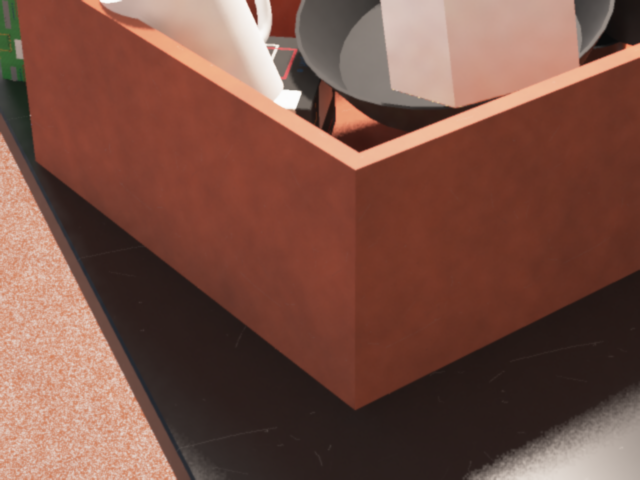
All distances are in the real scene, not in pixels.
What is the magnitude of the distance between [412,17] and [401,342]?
23.7 cm

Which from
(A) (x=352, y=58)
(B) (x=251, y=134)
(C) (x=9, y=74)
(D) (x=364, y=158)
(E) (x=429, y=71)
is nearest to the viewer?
(D) (x=364, y=158)

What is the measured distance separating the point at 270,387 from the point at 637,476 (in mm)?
233

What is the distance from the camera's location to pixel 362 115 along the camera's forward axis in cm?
131.3

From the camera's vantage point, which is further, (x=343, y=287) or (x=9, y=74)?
(x=9, y=74)

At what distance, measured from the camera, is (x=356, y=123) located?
4.270 feet

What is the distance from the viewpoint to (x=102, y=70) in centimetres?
111.3

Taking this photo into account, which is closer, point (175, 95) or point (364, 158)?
point (364, 158)

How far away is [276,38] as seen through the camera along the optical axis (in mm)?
1267

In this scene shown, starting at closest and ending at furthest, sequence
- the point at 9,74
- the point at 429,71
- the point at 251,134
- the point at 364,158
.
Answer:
the point at 364,158 → the point at 251,134 → the point at 429,71 → the point at 9,74

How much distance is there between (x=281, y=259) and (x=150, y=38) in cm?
17.4

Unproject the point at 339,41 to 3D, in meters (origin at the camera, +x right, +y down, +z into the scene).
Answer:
(0.015, -0.155, 1.258)

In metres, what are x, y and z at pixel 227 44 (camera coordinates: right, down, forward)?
(-0.063, -0.132, 1.090)

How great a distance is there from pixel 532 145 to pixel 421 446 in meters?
0.196

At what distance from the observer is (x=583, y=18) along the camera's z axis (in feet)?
4.006

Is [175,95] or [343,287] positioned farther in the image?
[175,95]

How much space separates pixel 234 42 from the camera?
1093 millimetres

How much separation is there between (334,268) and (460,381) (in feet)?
0.405

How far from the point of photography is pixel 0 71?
1.395 m

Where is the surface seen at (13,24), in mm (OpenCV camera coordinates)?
(-257, -181, 1350)

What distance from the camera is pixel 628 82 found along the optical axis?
1023 mm

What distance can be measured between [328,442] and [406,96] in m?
0.334

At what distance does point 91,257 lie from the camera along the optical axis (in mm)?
1142
